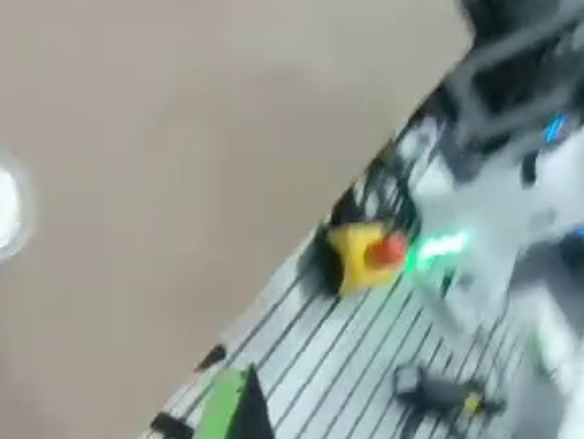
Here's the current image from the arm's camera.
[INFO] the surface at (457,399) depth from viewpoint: 985 mm.
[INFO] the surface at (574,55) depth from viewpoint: 2600 mm.
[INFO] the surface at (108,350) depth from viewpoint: 507 mm.
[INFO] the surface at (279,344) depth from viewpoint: 827 mm.
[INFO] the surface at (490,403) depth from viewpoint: 1057 mm.
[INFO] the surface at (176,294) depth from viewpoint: 568 mm.
